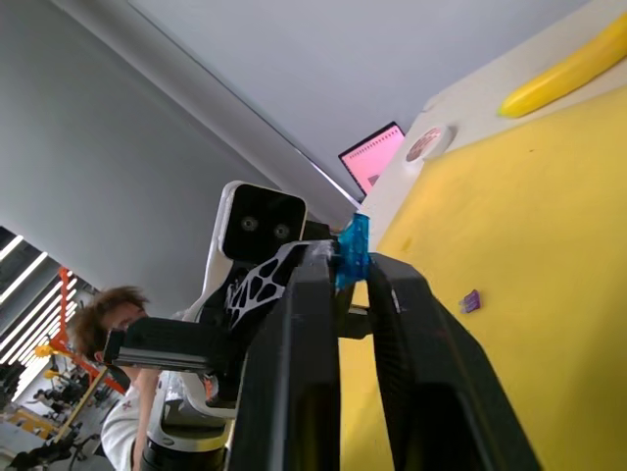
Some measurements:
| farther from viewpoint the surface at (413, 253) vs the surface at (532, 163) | surface at (413, 253) |
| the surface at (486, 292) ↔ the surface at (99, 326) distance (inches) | 42.1 |
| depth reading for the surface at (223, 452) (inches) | 11.1 |
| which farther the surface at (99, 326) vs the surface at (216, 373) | surface at (99, 326) |
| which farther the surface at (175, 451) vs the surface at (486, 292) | surface at (486, 292) |
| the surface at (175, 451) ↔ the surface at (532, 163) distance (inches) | 15.7 |
